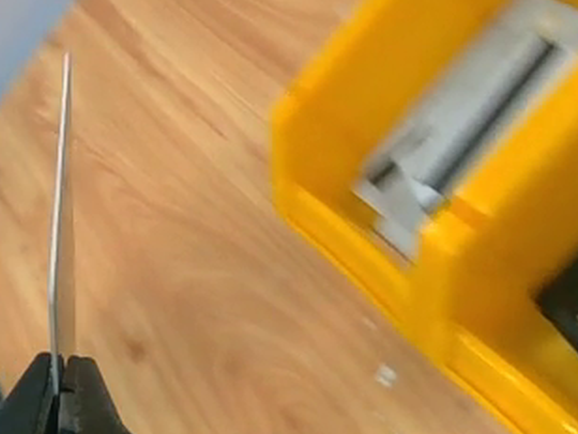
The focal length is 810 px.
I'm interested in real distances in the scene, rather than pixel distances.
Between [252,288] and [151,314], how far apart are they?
0.079 metres

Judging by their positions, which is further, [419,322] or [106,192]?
[106,192]

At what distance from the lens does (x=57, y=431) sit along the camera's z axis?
0.332 feet

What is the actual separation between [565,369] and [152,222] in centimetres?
28.1

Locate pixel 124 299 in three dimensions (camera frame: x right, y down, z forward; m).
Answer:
(-0.111, 0.055, 0.535)

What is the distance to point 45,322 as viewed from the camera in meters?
0.569

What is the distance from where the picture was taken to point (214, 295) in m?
0.493

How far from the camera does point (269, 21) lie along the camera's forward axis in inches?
22.14

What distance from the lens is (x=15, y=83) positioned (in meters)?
0.726

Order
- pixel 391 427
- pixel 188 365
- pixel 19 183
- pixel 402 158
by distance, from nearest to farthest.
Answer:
1. pixel 391 427
2. pixel 402 158
3. pixel 188 365
4. pixel 19 183

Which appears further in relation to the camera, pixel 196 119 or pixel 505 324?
pixel 196 119

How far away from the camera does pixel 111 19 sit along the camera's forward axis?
0.672 m

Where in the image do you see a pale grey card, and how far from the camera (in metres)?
(460, 115), 0.432 metres

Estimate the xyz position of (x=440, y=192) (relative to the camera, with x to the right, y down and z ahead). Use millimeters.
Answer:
(70, -11, 420)

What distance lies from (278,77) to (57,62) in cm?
25.6

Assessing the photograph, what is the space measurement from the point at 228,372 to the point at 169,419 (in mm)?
48

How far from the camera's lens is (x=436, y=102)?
0.446m

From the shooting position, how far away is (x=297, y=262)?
1.541 ft
